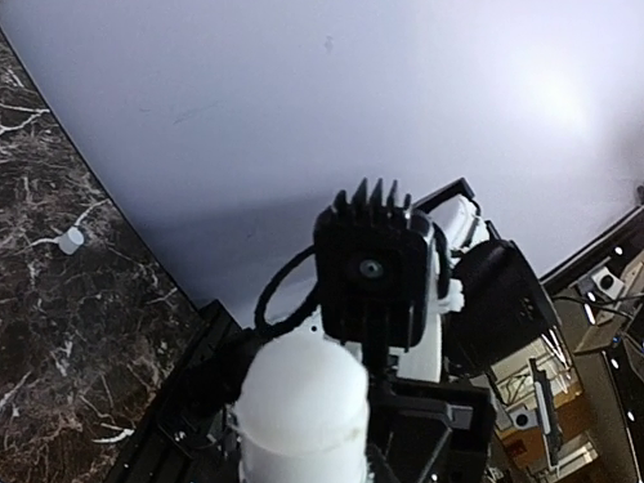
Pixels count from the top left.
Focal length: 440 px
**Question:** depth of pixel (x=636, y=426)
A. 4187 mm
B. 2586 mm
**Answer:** A.

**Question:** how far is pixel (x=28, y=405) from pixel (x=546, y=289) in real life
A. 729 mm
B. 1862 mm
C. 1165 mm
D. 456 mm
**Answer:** A.

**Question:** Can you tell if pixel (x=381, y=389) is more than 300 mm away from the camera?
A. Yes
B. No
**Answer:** B.

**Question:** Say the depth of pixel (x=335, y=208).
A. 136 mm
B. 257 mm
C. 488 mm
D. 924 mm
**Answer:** A.

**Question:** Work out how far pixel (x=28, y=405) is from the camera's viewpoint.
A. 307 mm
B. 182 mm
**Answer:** A.

